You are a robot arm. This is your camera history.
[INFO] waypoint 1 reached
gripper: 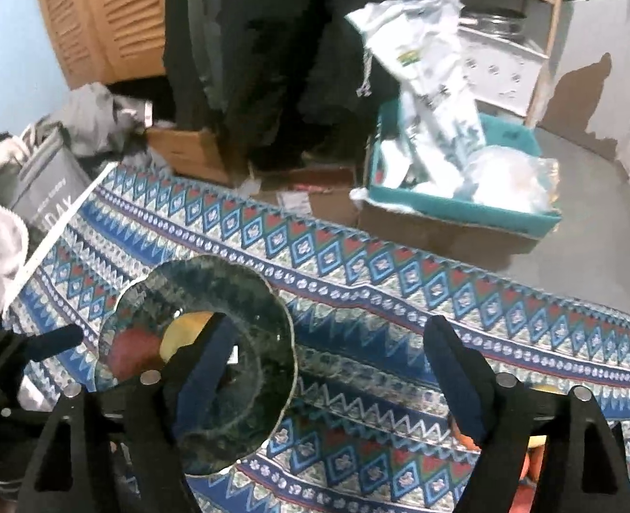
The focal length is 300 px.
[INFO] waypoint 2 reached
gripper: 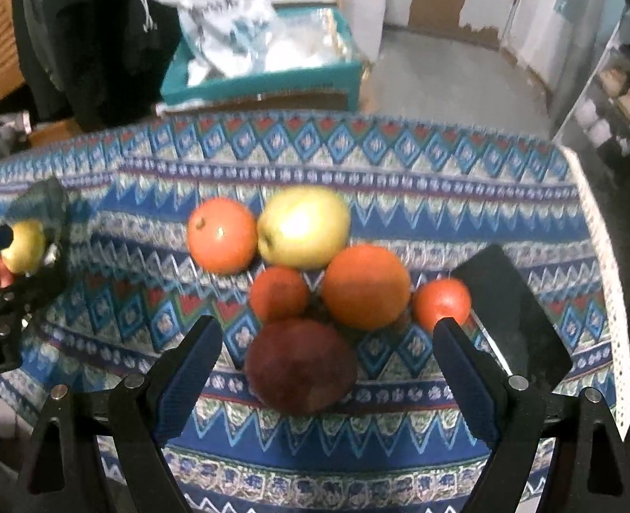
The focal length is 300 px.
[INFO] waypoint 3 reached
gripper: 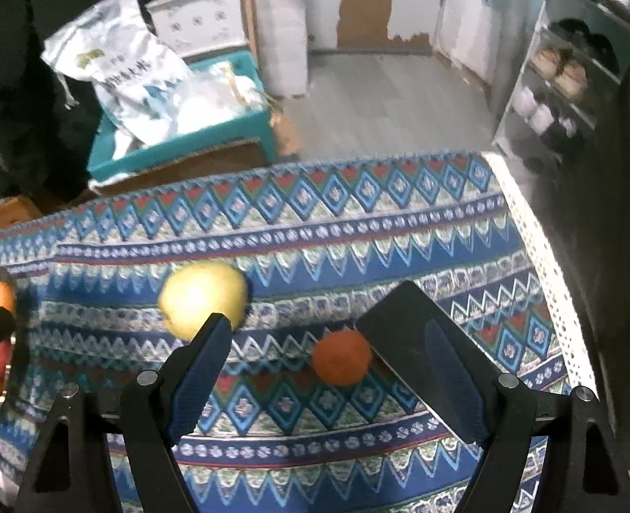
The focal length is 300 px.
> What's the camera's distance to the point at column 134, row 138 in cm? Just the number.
46.6
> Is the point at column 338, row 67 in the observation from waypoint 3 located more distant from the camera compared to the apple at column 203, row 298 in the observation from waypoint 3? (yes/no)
Yes
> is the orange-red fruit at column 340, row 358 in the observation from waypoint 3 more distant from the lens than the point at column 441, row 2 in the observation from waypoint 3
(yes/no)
No
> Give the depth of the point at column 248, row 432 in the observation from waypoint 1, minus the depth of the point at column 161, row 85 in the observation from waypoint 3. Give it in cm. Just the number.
-19.4
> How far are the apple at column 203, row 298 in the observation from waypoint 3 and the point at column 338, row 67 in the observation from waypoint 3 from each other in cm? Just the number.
139.6
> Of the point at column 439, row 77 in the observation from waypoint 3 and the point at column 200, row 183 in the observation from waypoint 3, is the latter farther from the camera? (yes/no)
No
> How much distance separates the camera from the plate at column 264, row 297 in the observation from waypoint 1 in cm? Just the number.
29.9
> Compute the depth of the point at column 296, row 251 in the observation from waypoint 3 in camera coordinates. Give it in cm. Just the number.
30.1
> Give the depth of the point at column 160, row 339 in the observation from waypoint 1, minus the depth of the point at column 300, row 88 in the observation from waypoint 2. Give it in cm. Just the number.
-15.3
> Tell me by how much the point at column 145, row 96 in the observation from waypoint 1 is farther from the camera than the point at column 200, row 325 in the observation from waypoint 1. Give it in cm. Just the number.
53.3
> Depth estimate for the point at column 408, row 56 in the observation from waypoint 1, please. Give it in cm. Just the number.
34.5
